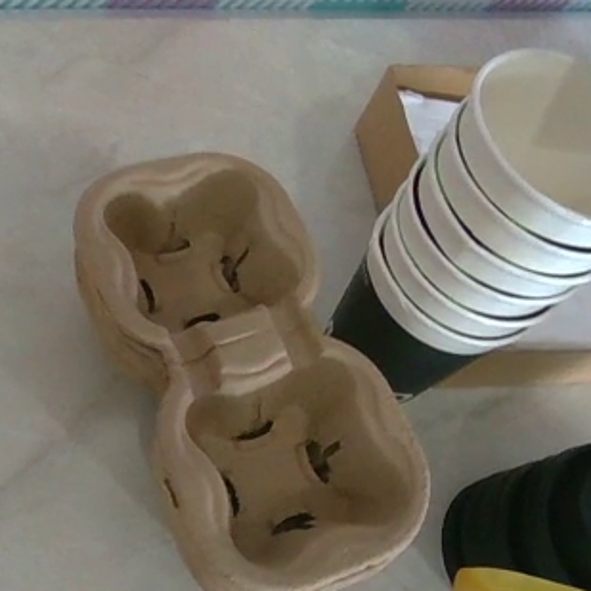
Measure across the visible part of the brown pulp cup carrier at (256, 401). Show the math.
True span: about 21.8 cm
Endpoints: (150, 161), (339, 588)
Span in the image = sqrt((339 - 150)^2 + (588 - 161)^2) = 467 px
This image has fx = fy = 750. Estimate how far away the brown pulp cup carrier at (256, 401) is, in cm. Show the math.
Distance = focal length * true span / span in the image = 750 * 21.8 / 467 = 35.0 cm
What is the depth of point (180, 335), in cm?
33.7
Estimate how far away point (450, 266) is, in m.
0.302
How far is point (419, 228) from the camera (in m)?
0.312
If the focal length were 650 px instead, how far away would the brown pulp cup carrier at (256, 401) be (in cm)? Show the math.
Distance = focal length * true span / span in the image = 650 * 21.8 / 467 = 30.3 cm
